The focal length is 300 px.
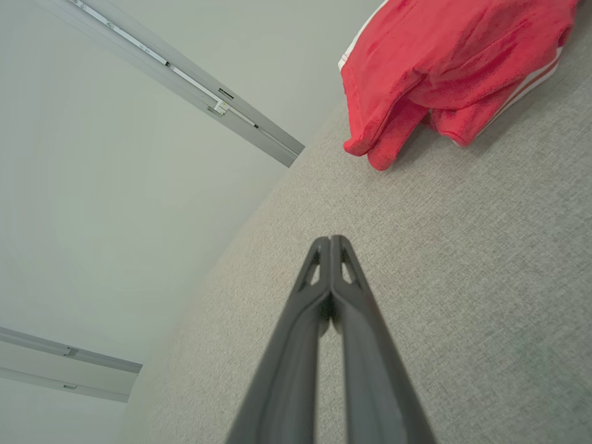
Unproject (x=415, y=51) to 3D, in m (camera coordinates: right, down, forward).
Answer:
(0.072, -0.104, 0.177)

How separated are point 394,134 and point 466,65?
66 mm

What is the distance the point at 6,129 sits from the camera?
629 mm

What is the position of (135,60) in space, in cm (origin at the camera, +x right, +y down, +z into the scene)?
(-30.9, -31.0, 59.3)

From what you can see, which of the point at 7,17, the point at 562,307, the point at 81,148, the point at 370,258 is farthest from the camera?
the point at 81,148

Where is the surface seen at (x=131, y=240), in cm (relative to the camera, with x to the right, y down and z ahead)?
(-41.8, 4.7, 79.4)

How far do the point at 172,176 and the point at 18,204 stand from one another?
35.3 cm

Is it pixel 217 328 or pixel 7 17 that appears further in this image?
pixel 7 17

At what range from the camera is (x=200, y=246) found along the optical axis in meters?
0.830

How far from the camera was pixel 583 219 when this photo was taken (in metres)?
0.132

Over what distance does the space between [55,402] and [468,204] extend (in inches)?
46.57

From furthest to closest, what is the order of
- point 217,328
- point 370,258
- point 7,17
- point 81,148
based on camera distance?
point 81,148, point 7,17, point 217,328, point 370,258

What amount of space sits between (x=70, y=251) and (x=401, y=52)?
892 mm

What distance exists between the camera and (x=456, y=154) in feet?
0.670

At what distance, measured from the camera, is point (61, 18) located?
1.783 ft

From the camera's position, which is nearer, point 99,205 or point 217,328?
point 217,328

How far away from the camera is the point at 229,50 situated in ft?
1.975

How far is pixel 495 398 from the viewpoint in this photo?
0.132 m

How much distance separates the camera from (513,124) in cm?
18.0

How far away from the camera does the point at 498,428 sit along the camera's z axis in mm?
127

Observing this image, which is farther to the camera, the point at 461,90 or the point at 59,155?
the point at 59,155

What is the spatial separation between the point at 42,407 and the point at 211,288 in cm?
81.2

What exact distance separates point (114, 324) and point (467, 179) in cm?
104.6
